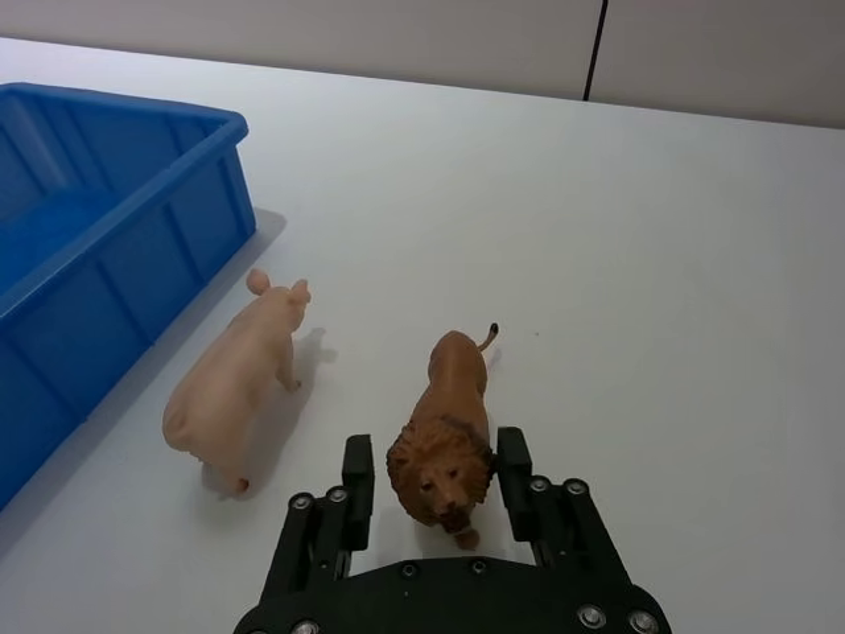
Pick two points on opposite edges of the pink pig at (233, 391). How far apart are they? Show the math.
Physical span ≈ 8.3 cm
Endpoints: (200, 460), (286, 286)
Apparent span = √((286 − 200)² + (460 − 286)²) = 194 px
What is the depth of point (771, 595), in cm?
17.9
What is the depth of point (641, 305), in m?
0.277
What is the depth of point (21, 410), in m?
0.204
